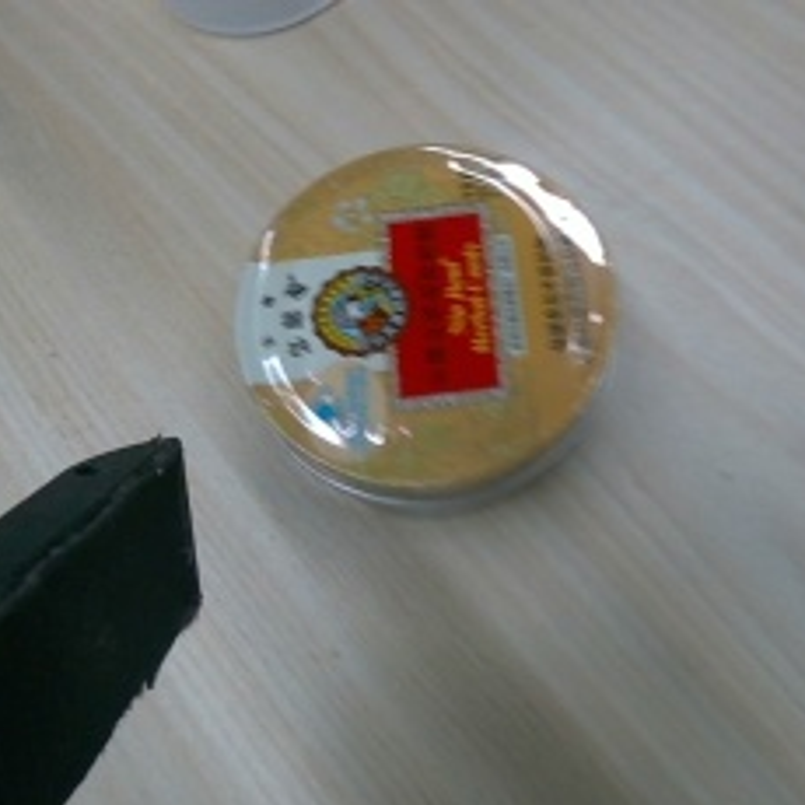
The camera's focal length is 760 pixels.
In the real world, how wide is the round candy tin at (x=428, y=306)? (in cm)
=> The estimated width of the round candy tin at (x=428, y=306) is 6.7 centimeters.
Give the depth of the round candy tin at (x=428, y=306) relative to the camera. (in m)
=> The round candy tin at (x=428, y=306) is at a depth of 0.136 meters.
